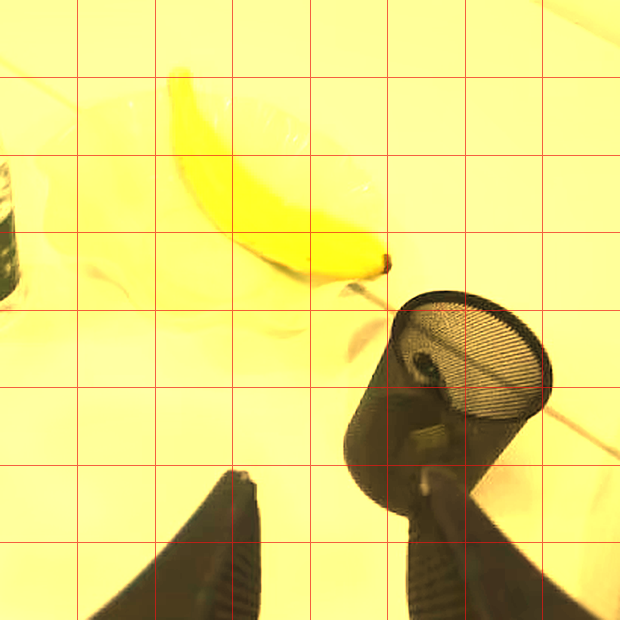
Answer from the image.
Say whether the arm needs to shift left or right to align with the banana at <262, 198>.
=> From what I can see, left.
